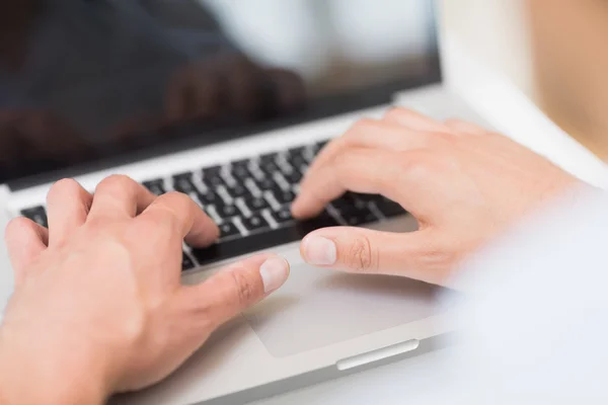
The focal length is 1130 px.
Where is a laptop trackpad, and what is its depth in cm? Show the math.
Location: (336, 308)
Edge pixels: (249, 322), (440, 290)
Size in the image = sqrt((440 - 249)^2 + (322 - 290)^2) = 194 px
Real size: about 10.1 cm
Distance = focal length * real size / size in the image = 1130 * 10.1 / 194 = 58.8 cm
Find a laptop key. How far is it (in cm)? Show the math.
Location: (260, 240)
Edge pixels: (197, 258), (334, 220)
Size in the image = sqrt((334 - 197)^2 + (258 - 220)^2) = 142 px
Real size: about 8.1 cm
Distance = focal length * real size / size in the image = 1130 * 8.1 / 142 = 64.5 cm
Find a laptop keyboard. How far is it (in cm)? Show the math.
Location: (258, 205)
Edge pixels: (21, 211), (398, 205)
Size in the image = sqrt((398 - 21)^2 + (211 - 205)^2) = 377 px
Real size: about 22.1 cm
Distance = focal length * real size / size in the image = 1130 * 22.1 / 377 = 66.2 cm
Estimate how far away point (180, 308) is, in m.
0.548
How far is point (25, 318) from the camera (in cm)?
53.7
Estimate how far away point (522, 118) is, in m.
0.748
